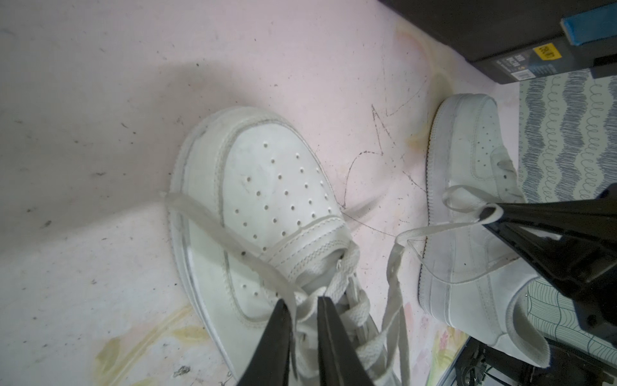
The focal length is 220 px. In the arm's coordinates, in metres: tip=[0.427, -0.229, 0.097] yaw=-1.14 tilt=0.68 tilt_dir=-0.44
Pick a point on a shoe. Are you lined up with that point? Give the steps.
Shoe: at (262, 242)
Where the gripper would land if it went straight down: (304, 310)
Offset right in the image ~ -0.010 m
Offset up in the image ~ 0.026 m
Image right, in the arm's axes = (cos(yaw), sin(yaw)) = (cos(-1.14), sin(-1.14)) = (0.418, -0.909)
Image up, in the arm's axes = (-sin(yaw), cos(yaw)) = (0.909, 0.418)
Move = offset right * image right + offset up * image up = -0.010 * (0.418, -0.909) + 0.026 * (0.909, 0.418) = (0.019, 0.020) m
New position = tip + move = (0.427, -0.229) + (0.019, 0.020) = (0.446, -0.209) m
Distance to move = sqrt(0.019**2 + 0.020**2) = 0.028 m
Lined up (within 0.02 m)? 0.028 >= 0.02, so no
